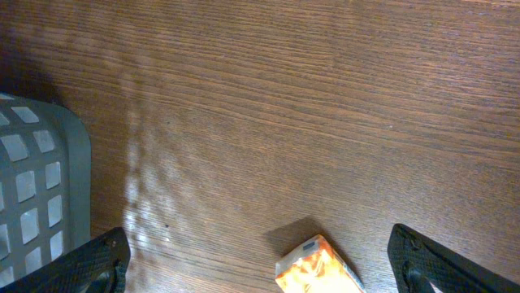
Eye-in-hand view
### Please tell me how far I should go up or down in the gripper frame to center on the orange packet at [313, 271].
[1] 0.116 m down
[2] 0.116 m up
1

### Please report the left/right offset of the orange packet at [313, 271] from the gripper.
[1] 0.045 m right
[2] 0.045 m left
1

### What's the range from the camera to the orange packet at [313, 271]?
[1] 0.126 m
[2] 0.218 m
[3] 0.073 m
2

